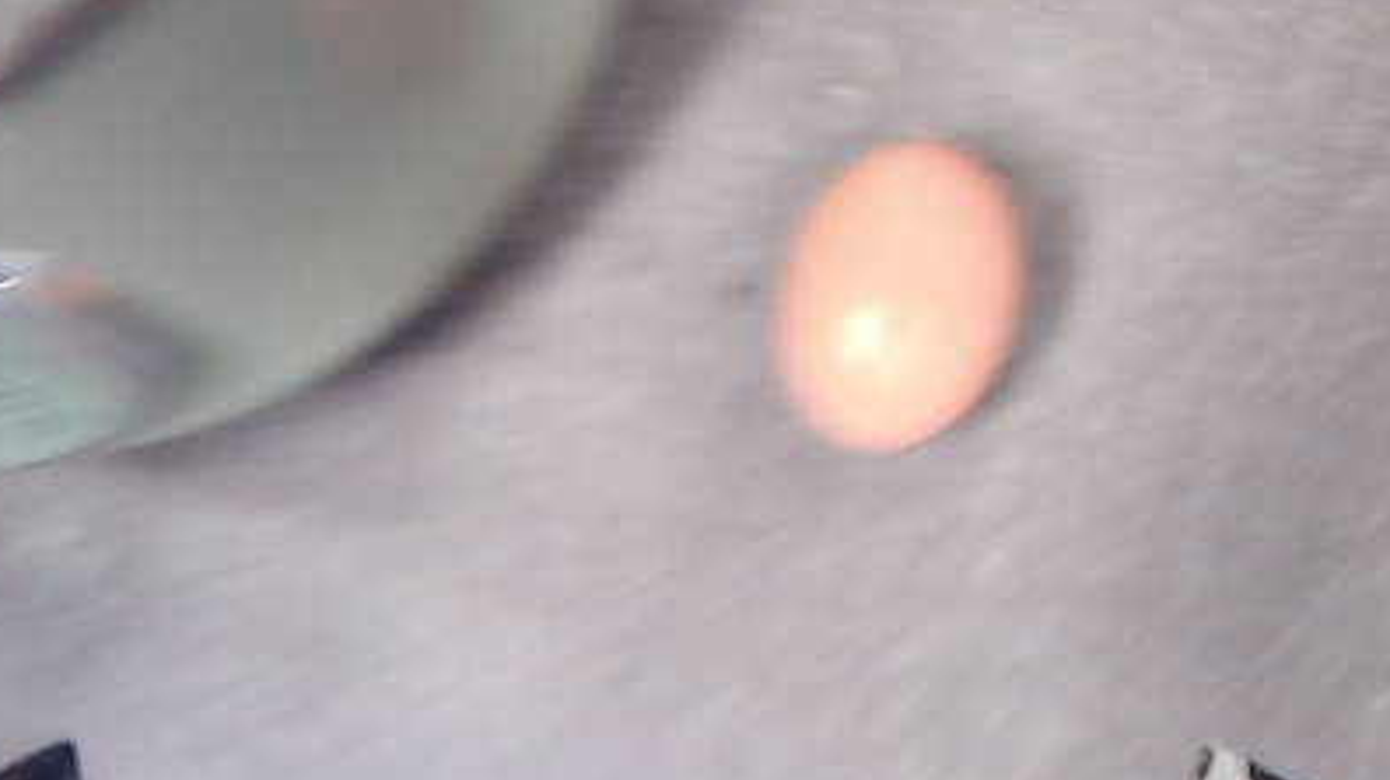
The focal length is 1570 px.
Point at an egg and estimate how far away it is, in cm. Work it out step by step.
Location: (905, 274)
Opposite edges: (899, 145), (899, 445)
Span in pixels = 445 − 145 = 300 px
True span ≈ 5.8 cm
Distance = focal length × true span ÷ span in pixels = 1570 × 5.8 ÷ 300 = 30.4 cm
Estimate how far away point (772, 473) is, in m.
0.323
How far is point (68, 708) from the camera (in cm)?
35.6
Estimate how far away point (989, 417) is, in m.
0.313
